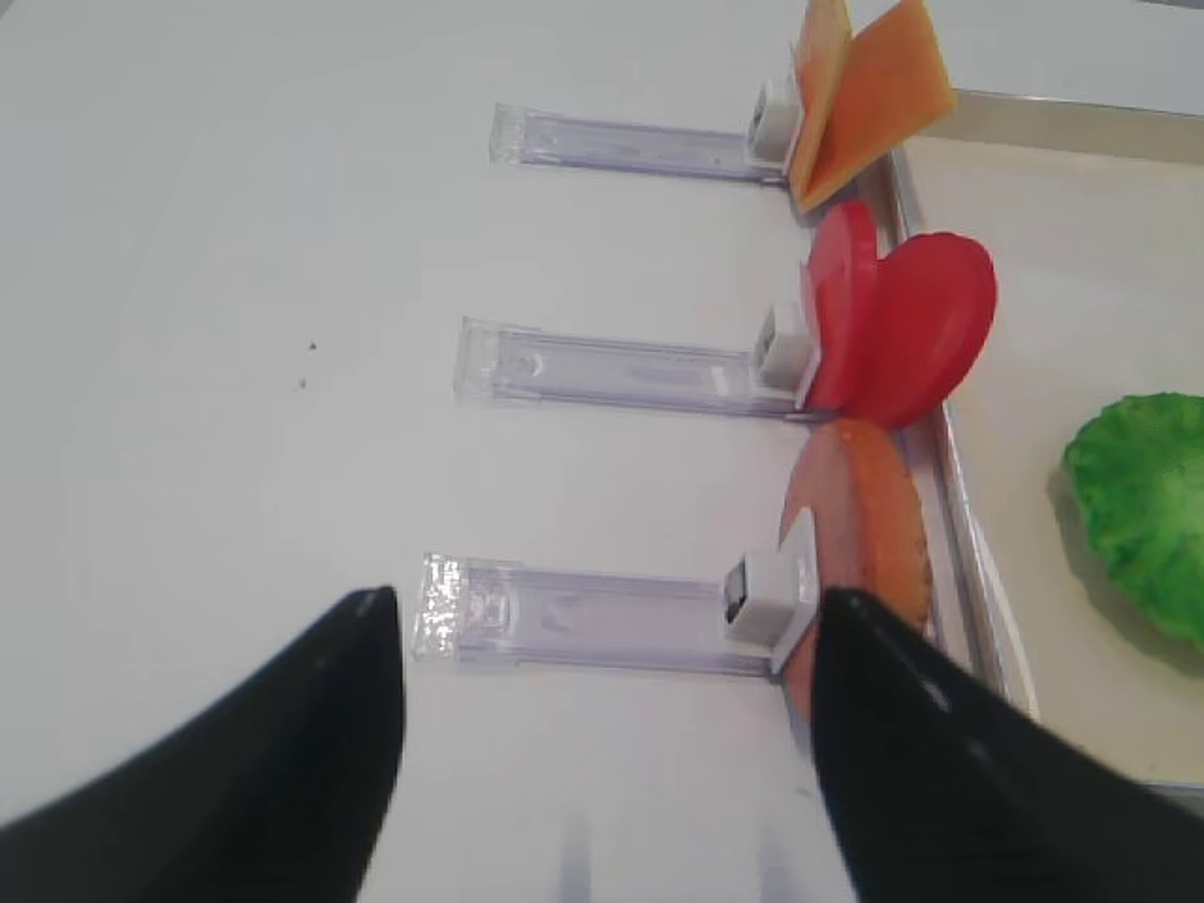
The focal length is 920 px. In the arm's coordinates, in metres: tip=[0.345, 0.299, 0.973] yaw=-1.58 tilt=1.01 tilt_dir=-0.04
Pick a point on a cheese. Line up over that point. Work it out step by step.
Cheese: at (862, 85)
Where the gripper would land: (572, 890)
Offset right in the picture: about 0.134 m
Offset up in the picture: about 0.341 m
Picture right, in the arm's axes = (cos(yaw), sin(yaw)) = (cos(-1.58), sin(-1.58)) = (-0.009, -1.000)
Picture up, in the arm's axes = (-sin(yaw), cos(yaw)) = (1.000, -0.009)
Move = offset right * picture right + offset up * picture up = 0.134 * (-0.009, -1.000) + 0.341 * (1.000, -0.009) = (0.340, -0.137) m
Goal = tip + move = (0.345, 0.299) + (0.340, -0.137) = (0.685, 0.162) m
Length of the move = sqrt(0.340^2 + (-0.137)^2) = 0.367 m
Lined up to begin with (within 0.02 m)? 0.367 >= 0.02, so no
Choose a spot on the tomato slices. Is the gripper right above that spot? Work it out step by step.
Tomato slices: at (902, 330)
Where the gripper would land: (572, 890)
Offset right in the picture: about 0.120 m
Offset up in the picture: about 0.182 m
Picture right, in the arm's axes = (cos(yaw), sin(yaw)) = (cos(-1.58), sin(-1.58)) = (-0.009, -1.000)
Picture up, in the arm's axes = (-sin(yaw), cos(yaw)) = (1.000, -0.009)
Move = offset right * picture right + offset up * picture up = 0.120 * (-0.009, -1.000) + 0.182 * (1.000, -0.009) = (0.181, -0.122) m
Goal = tip + move = (0.345, 0.299) + (0.181, -0.122) = (0.526, 0.177) m
Length of the move = sqrt(0.181^2 + (-0.122)^2) = 0.218 m
Lined up (within 0.02 m)? 0.218 >= 0.02, so no
